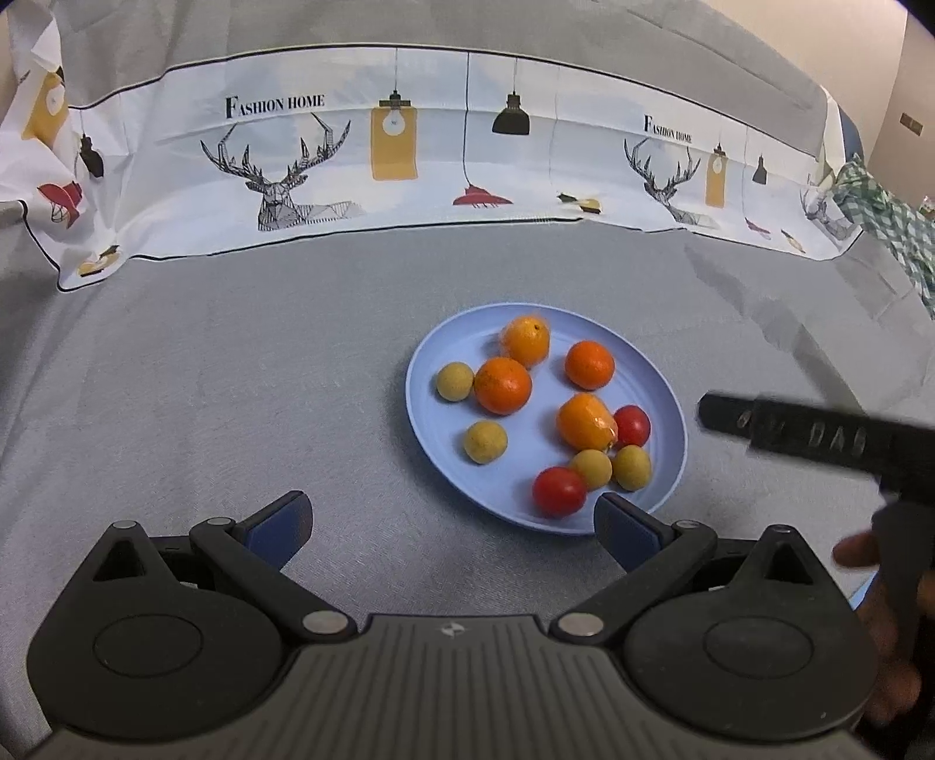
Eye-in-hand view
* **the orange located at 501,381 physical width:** 0.04 m.
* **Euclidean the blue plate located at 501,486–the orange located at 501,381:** 0.07 m.
